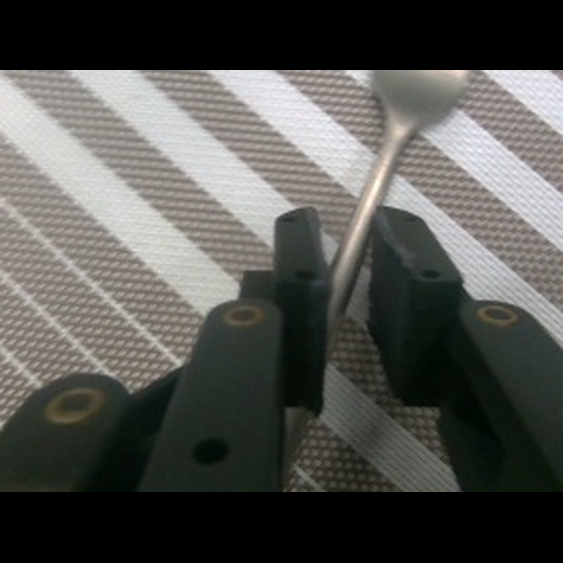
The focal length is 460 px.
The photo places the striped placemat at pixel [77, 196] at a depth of 115mm.
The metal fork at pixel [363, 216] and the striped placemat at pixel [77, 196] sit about 68mm from each other.
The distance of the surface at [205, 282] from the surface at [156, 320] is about 14mm.
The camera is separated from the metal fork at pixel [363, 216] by 103mm.
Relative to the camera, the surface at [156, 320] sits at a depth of 110mm.
